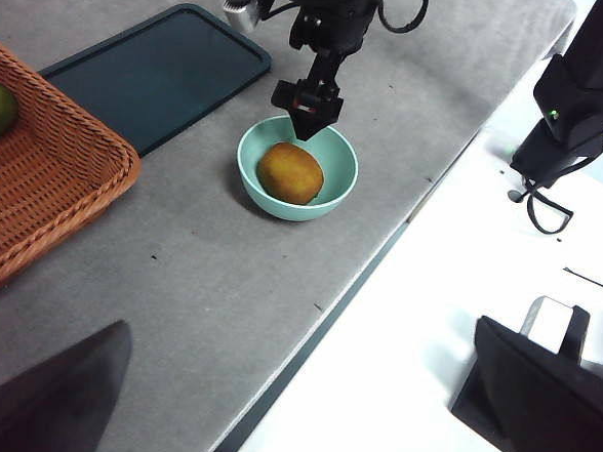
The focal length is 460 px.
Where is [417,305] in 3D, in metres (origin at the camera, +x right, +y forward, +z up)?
(0.113, 0.452, -0.078)

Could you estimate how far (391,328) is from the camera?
0.435m

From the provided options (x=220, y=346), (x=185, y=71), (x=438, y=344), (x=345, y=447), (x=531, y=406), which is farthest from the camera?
(x=185, y=71)

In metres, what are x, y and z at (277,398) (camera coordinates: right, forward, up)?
(-0.020, 0.384, -0.141)

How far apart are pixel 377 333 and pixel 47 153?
1.188 ft

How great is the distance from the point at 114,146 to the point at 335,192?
21.4 cm

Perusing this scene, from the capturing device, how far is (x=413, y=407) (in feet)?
1.306

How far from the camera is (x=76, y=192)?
44.3cm

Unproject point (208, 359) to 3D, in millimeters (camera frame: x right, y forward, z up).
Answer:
(-77, 391, -111)

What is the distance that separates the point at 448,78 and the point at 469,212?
240 mm

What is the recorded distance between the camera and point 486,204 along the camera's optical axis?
541 millimetres

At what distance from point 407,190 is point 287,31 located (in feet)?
0.984

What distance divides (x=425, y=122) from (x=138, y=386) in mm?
454

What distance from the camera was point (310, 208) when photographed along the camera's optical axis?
1.445ft

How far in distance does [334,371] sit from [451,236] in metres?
0.204

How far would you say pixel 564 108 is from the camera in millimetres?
482

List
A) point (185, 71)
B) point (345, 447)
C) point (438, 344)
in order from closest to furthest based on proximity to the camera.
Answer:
point (345, 447) → point (438, 344) → point (185, 71)

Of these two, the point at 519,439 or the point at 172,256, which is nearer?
the point at 519,439

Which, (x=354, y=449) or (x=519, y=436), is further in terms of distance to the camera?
(x=354, y=449)

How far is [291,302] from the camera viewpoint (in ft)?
1.417

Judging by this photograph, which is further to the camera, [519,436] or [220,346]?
[220,346]

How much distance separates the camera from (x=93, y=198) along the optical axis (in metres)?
0.380

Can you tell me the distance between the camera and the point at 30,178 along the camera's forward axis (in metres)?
0.441
